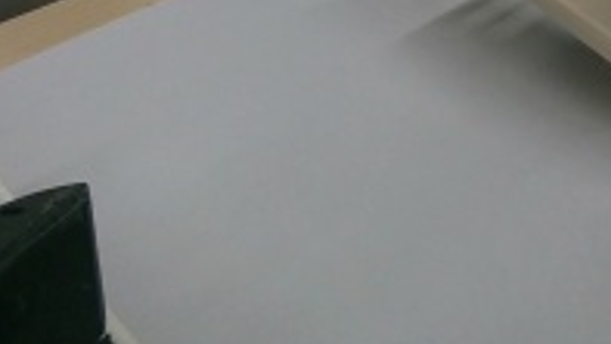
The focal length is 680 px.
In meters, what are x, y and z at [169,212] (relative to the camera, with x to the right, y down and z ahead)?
(-0.058, 0.017, 0.294)

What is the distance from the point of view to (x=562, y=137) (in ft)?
1.020

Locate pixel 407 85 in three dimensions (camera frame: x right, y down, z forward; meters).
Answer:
(0.055, -0.046, 0.352)

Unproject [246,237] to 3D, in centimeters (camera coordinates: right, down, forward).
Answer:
(-2.3, 2.7, 28.0)

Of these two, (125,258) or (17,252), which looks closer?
(17,252)

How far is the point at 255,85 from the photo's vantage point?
1.188ft

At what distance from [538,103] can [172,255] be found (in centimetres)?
19.2

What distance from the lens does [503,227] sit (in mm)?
271

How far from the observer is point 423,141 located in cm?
31.7

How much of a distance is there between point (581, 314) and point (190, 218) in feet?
0.525

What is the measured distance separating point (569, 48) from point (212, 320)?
0.814 feet

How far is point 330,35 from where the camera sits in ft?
1.293

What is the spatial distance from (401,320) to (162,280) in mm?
93

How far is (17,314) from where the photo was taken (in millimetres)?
76

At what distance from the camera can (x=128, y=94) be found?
364 millimetres

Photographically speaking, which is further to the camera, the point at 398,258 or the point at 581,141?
the point at 581,141

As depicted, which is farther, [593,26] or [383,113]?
[383,113]

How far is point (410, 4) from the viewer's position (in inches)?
16.26

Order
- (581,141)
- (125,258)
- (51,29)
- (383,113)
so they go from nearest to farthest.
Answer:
(125,258) → (581,141) → (383,113) → (51,29)

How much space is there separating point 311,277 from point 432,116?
0.115 m

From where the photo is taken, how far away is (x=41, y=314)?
81 millimetres

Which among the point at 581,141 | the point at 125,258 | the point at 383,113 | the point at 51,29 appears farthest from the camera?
the point at 51,29
